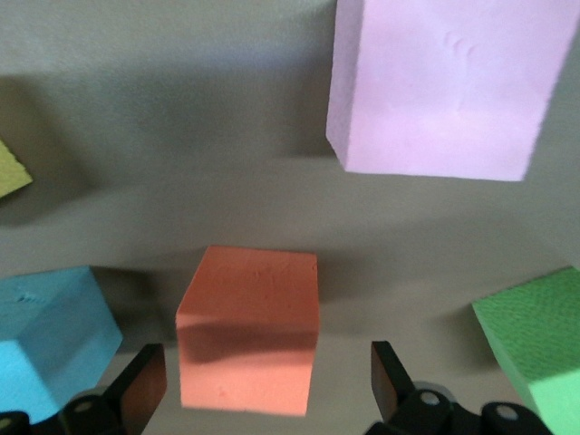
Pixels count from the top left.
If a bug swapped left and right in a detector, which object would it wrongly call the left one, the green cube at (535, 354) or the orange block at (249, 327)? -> The green cube
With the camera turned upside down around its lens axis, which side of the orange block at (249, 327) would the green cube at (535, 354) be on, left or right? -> Left
